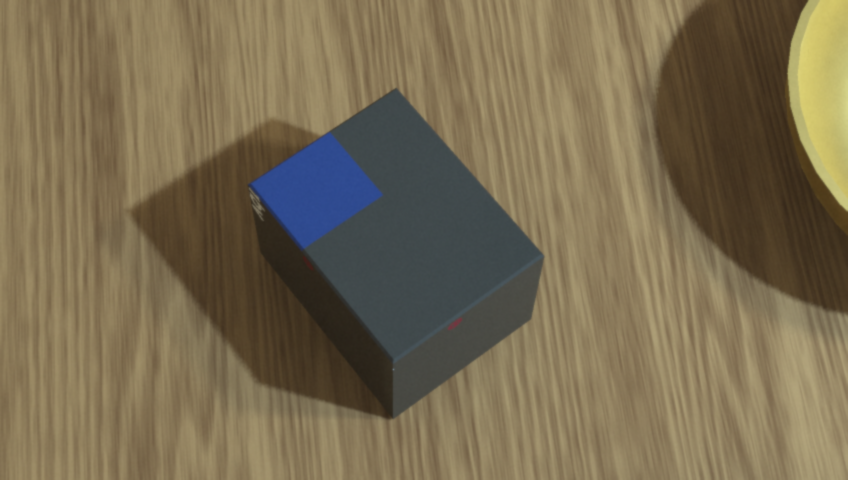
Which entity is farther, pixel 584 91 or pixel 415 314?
pixel 584 91

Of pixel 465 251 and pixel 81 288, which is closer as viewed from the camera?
pixel 465 251

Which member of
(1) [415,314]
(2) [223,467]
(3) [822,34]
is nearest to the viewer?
(1) [415,314]

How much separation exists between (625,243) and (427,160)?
0.080 m

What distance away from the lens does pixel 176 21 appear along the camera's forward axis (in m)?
0.518

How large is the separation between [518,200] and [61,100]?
0.507 feet

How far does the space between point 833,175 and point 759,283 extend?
0.138 feet

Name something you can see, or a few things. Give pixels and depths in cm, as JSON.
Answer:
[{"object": "box", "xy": [395, 250], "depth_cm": 42.9}]

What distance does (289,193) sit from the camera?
1.430 ft

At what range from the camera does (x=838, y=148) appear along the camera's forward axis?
0.491m

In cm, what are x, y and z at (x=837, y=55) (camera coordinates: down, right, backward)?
(-6.0, 13.4, -49.5)

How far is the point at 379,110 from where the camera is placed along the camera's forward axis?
1.471ft

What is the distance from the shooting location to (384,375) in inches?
17.02

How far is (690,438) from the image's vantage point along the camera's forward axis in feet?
1.501

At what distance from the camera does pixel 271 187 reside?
0.437 metres

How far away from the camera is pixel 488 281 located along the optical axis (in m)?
0.425

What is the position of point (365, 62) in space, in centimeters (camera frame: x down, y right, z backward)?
(-6.0, -2.0, -51.2)
